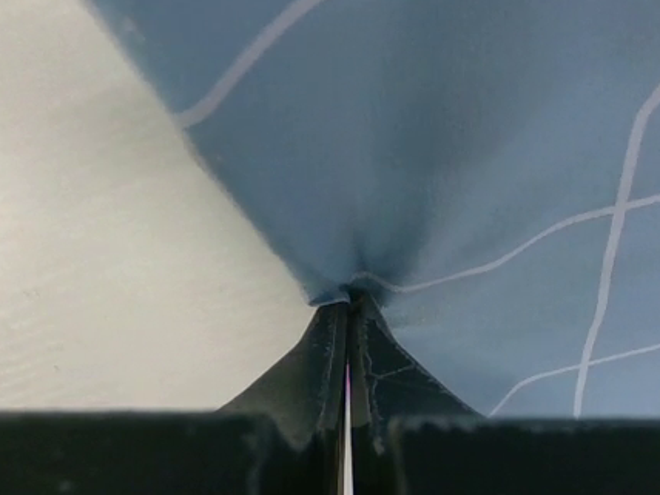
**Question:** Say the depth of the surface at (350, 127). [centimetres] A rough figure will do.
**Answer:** Maybe 11 centimetres.

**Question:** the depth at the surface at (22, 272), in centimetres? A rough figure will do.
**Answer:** That's 12 centimetres.

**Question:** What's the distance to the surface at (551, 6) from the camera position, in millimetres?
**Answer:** Roughly 99 millimetres.

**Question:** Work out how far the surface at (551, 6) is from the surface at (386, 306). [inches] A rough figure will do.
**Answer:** approx 3 inches

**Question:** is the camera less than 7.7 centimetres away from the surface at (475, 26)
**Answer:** No

